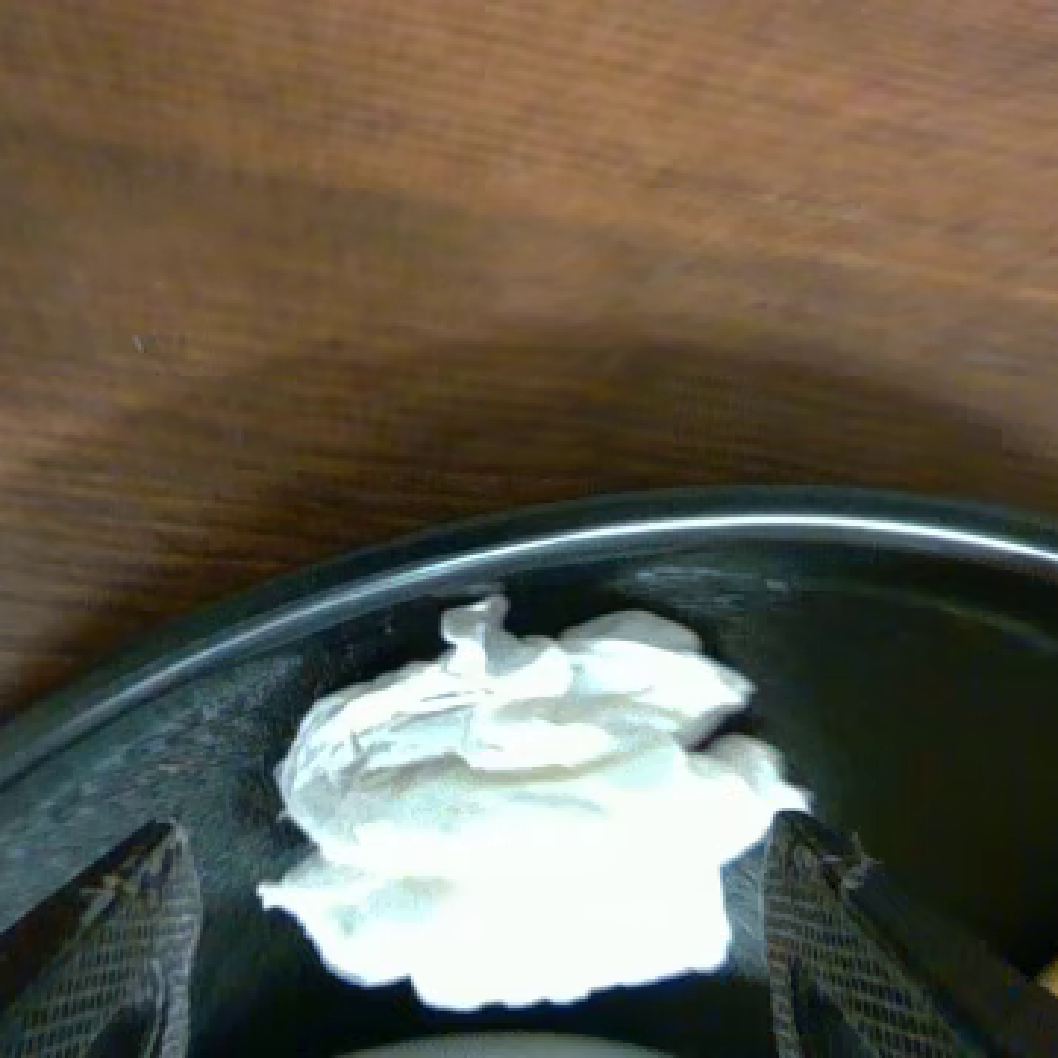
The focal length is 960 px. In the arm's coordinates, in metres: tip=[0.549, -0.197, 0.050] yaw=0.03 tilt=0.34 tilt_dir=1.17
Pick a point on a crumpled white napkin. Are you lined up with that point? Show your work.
Crumpled white napkin: at (530, 809)
Going straight down, the gripper lands at: (446, 756)
Offset right in the image: about 0.011 m
Offset up in the image: about -0.006 m
Image right, in the arm's axes = (cos(yaw), sin(yaw)) = (cos(0.03), sin(0.03)) = (1.000, 0.030)
Image up, in the arm's axes = (-sin(yaw), cos(yaw)) = (-0.030, 1.000)
Move = offset right * image right + offset up * image up = 0.011 * (1.000, 0.030) + (-0.006) * (-0.030, 1.000) = (0.011, -0.006) m
Goal = tip + move = (0.549, -0.197) + (0.011, -0.006) = (0.560, -0.203) m
Length of the move = sqrt(0.011^2 + (-0.006)^2) = 0.013 m
Lined up (within 0.02 m)? 0.013 < 0.02, so yes
